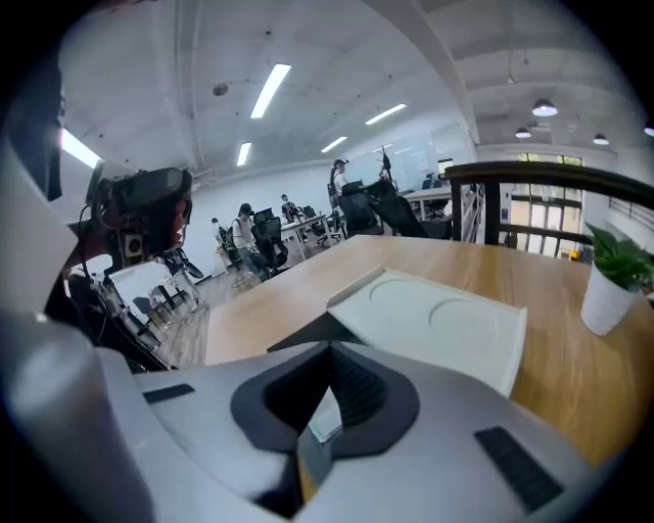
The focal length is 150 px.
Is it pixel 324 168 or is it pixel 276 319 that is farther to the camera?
pixel 324 168

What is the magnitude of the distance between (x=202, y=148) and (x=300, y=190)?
3347 mm

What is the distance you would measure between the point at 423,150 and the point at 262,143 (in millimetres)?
5077

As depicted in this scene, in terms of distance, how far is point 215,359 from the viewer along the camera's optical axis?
0.944 ft

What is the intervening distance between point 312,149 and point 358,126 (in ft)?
6.649

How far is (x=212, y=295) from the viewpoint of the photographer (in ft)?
9.611

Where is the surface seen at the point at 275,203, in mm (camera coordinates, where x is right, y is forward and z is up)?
(-1814, 4859, 2076)

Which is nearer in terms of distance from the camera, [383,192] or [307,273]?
[307,273]

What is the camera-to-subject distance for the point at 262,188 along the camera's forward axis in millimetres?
4536

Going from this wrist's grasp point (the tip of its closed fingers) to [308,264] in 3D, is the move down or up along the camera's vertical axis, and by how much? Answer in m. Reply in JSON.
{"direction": "up", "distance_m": 0.057}

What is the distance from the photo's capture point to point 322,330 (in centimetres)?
24.3

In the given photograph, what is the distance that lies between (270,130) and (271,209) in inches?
137.74

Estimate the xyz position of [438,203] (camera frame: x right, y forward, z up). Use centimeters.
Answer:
(258.4, 304.4, 144.6)

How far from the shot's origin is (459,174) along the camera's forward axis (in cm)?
43.7

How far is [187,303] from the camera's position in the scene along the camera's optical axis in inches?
99.50

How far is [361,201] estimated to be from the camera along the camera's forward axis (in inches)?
90.57

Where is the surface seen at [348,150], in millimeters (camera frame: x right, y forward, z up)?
(806, 5390, 4646)

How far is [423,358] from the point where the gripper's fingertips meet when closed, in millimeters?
118

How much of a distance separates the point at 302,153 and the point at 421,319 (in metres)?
6.402

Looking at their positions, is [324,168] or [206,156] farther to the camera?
[324,168]

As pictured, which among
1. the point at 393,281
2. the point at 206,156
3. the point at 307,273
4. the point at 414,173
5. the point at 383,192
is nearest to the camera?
the point at 393,281

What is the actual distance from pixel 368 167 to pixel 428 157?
2.212m

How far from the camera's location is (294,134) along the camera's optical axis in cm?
414.2

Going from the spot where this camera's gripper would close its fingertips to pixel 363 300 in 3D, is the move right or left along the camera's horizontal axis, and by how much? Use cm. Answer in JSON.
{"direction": "right", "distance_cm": 6.1}

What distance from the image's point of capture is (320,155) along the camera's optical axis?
17.178 ft

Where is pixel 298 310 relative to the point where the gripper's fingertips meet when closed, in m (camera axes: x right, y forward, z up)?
(-0.073, 0.290, -0.066)

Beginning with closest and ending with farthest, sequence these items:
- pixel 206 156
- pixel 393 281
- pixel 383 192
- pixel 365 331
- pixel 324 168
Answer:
pixel 365 331, pixel 393 281, pixel 383 192, pixel 206 156, pixel 324 168
